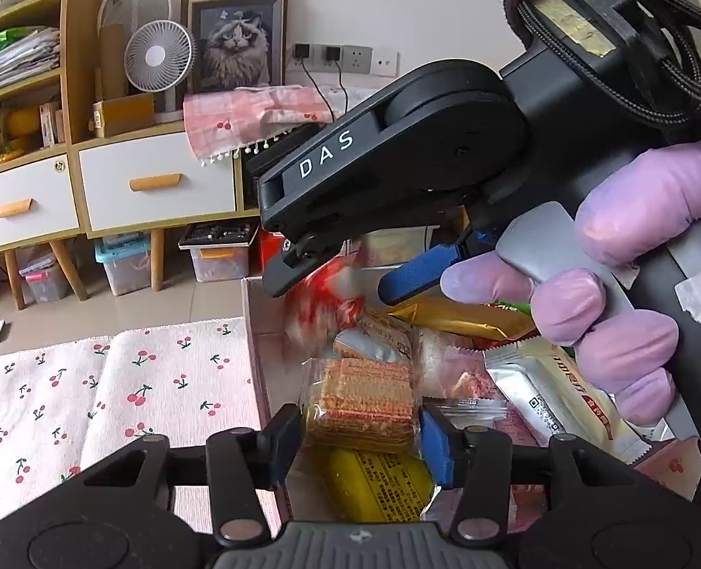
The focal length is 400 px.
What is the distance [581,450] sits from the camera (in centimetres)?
7.7

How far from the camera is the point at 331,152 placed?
0.357 ft

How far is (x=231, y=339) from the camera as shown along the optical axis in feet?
0.87

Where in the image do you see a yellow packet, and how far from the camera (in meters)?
(379, 486), 0.139 meters

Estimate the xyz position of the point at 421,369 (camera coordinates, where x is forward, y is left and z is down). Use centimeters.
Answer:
(21.4, -3.9, 4.6)

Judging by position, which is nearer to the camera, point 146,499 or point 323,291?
point 146,499

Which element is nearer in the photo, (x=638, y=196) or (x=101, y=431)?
(x=638, y=196)

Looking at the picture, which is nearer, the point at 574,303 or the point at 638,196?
the point at 638,196

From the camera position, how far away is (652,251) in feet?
0.28

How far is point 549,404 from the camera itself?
15.9 centimetres

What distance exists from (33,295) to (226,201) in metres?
0.63

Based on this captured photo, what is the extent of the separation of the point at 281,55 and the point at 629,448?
110.9 cm

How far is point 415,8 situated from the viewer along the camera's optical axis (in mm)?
984

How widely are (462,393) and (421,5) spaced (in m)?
1.21

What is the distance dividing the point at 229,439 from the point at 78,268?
3.520 ft

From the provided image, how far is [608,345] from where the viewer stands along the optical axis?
3.62 inches

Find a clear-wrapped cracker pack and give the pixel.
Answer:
(363, 406)

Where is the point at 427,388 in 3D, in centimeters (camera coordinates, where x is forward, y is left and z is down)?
(20.1, -4.0, 5.4)

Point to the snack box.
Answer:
[253, 330]

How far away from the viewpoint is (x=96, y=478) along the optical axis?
0.07m
